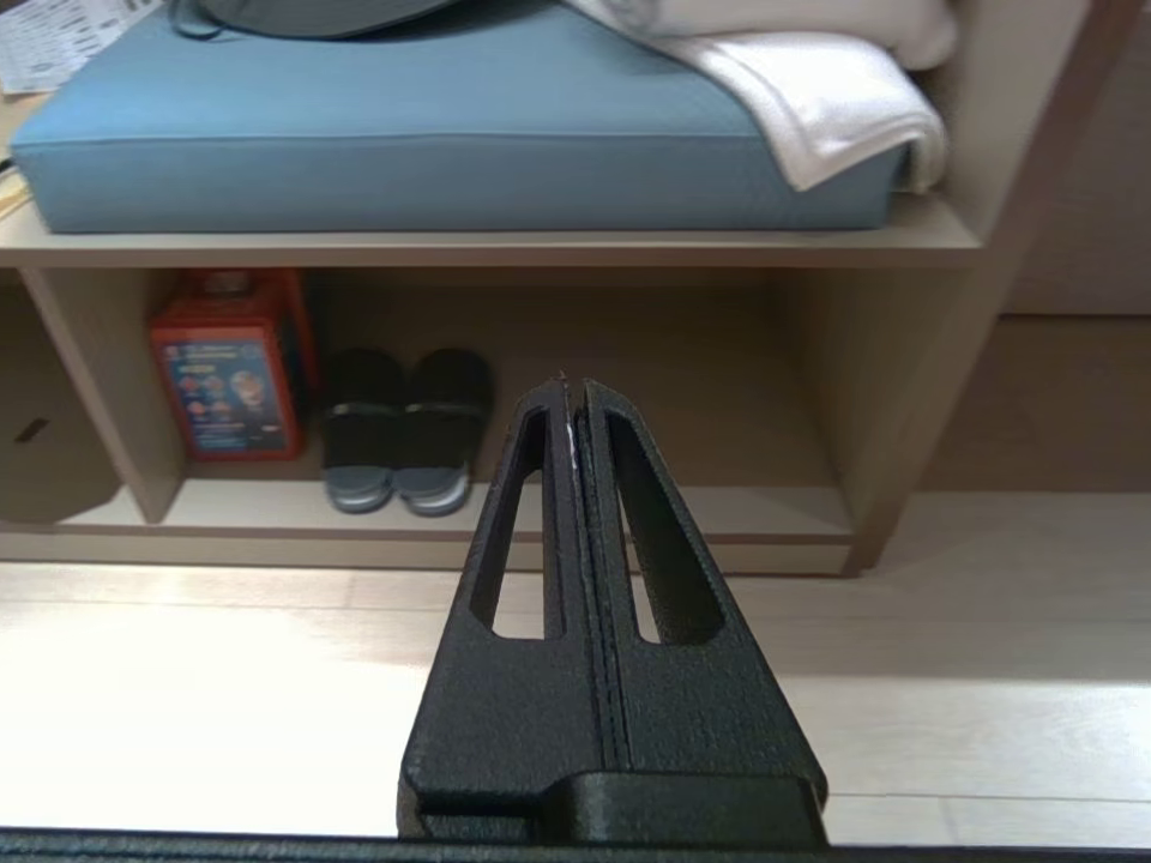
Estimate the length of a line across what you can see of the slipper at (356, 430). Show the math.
True size ≈ 9.6 cm
Opposite edges: (322, 430), (401, 432)
Size in pixels = √((401 - 322)² + (432 - 430)²) = 79 px
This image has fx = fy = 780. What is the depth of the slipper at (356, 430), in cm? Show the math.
Depth = focal length · true size / size in pixels = 780 · 9.6 / 79 = 94.8 cm
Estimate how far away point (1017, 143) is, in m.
0.579
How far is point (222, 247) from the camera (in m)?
0.651
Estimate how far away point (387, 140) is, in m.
0.609
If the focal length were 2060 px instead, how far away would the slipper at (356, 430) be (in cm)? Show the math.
Depth = focal length · true size / size in pixels = 2060 · 9.6 / 79 = 250.3 cm
